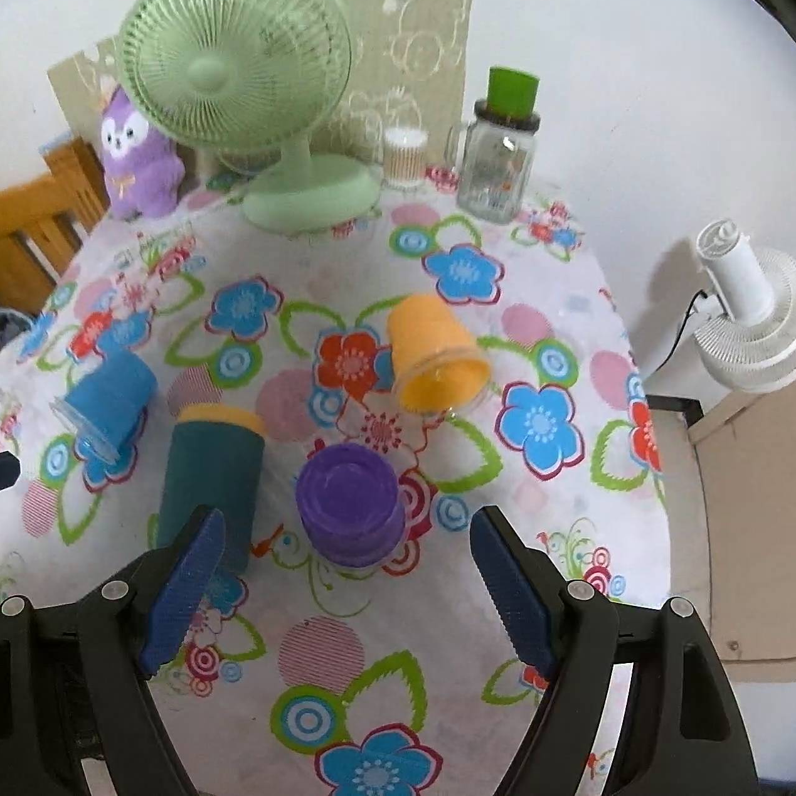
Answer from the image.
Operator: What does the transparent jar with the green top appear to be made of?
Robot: Clear glass or plastic.
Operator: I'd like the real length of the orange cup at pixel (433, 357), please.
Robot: 90 millimetres
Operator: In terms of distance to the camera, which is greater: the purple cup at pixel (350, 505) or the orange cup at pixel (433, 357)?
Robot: the orange cup
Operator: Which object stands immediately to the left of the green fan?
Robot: A purple plush toy.
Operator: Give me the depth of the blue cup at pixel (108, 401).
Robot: 258 millimetres
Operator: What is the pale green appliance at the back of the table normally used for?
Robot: It is normally used to circulate air and keep people cool.
